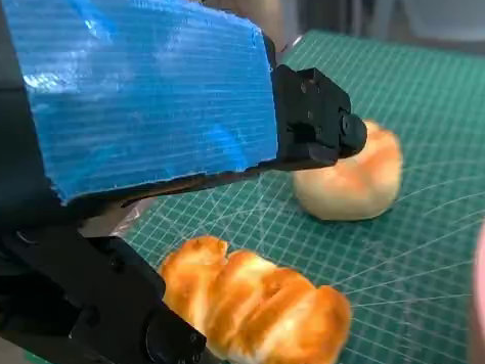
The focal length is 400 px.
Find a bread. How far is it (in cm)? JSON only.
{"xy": [263, 318], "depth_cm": 19.3}
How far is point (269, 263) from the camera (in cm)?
21.8
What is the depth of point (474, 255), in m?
0.26
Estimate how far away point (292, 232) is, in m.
0.28
